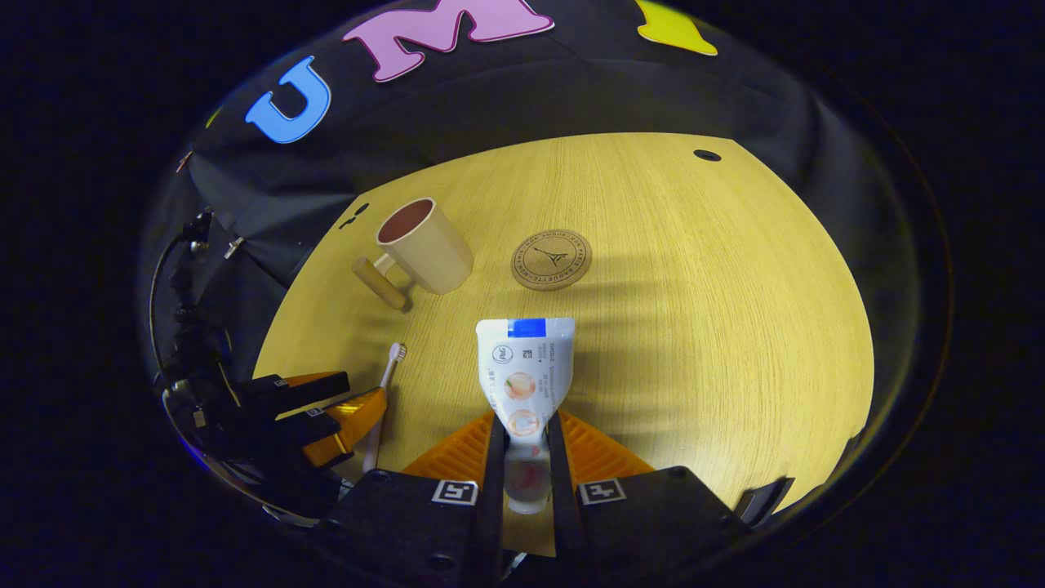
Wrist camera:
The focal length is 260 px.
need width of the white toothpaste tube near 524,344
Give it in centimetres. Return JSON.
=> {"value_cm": 4.3}
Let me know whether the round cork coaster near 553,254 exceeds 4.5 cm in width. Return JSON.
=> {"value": true}
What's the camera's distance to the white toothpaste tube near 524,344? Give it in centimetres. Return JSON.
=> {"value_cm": 12.6}
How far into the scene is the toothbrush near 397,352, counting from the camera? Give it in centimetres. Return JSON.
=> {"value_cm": 25.9}
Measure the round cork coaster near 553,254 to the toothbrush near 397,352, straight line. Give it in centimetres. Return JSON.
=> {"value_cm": 21.2}
